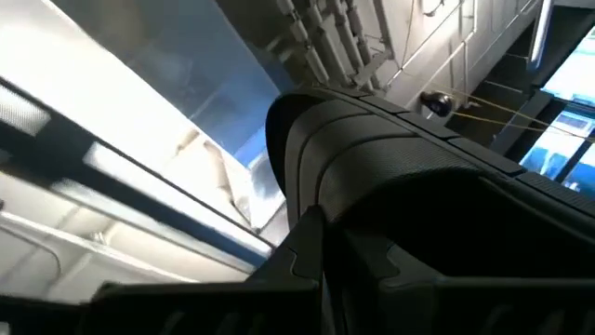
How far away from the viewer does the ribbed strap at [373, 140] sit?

11.0 cm.

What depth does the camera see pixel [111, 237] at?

180.0 cm.

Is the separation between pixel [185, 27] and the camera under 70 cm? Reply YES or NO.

NO.

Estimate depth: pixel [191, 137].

187.3 cm.

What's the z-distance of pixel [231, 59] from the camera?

121.9 cm.

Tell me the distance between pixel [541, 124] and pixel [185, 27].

421.2 cm.

